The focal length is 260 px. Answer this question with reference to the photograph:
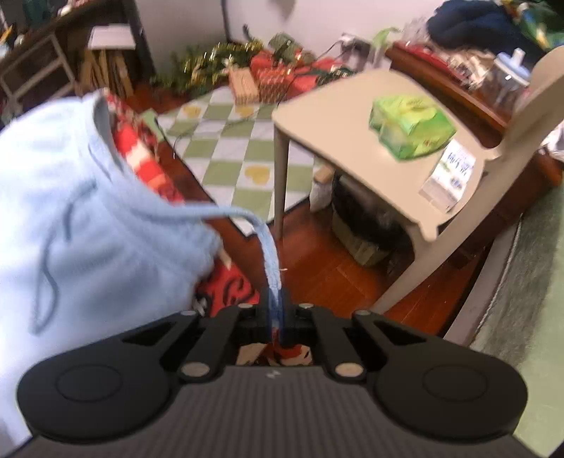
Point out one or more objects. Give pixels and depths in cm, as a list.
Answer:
- beige chair (347,126): 38.3 cm
- waistband (165,218): 17.5 cm

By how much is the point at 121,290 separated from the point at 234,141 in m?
0.923

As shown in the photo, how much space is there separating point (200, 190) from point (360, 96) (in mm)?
640

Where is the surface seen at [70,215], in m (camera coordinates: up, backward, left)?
(0.014, -0.176, 0.185)

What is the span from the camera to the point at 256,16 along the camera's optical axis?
3.684ft

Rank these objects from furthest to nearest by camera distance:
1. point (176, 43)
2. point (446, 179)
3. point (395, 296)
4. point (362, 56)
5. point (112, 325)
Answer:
point (176, 43) → point (362, 56) → point (395, 296) → point (446, 179) → point (112, 325)

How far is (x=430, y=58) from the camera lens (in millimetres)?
412

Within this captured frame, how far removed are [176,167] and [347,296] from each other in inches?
30.71

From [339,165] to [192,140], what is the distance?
85.2 centimetres

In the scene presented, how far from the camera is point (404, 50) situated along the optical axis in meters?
0.439

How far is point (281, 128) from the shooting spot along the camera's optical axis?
1.240ft

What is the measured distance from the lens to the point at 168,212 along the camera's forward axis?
6.89 inches

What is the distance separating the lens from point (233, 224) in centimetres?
81.8

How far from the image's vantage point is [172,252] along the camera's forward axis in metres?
0.172

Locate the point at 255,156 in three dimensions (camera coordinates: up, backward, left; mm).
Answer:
(280, -945, 84)

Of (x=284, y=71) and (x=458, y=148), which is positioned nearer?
(x=458, y=148)

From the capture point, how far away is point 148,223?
174mm

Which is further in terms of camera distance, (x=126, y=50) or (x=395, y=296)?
(x=126, y=50)
